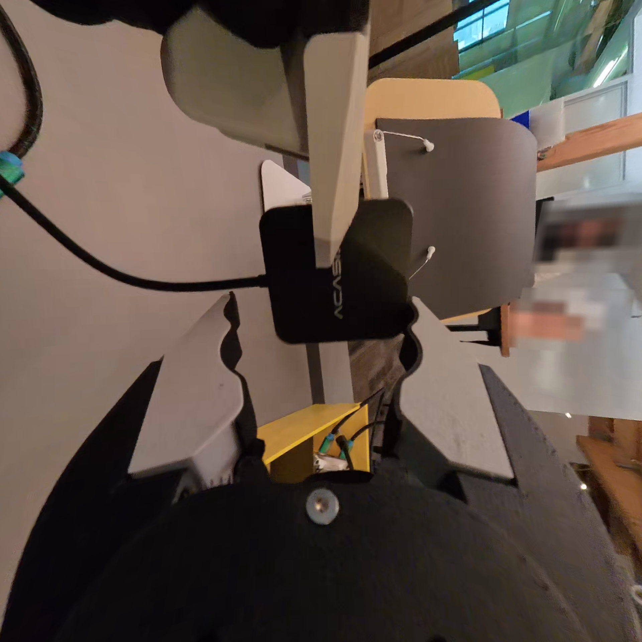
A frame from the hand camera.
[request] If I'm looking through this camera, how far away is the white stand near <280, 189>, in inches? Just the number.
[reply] 17.6
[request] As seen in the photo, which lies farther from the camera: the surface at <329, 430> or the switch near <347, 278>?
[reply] surface at <329, 430>
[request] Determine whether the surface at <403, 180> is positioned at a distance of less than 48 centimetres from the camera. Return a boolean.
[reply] True
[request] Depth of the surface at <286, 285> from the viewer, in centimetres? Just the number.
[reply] 11.5
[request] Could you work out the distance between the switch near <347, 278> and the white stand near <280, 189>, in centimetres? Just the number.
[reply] 39.5
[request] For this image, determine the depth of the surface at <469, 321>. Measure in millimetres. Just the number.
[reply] 3869
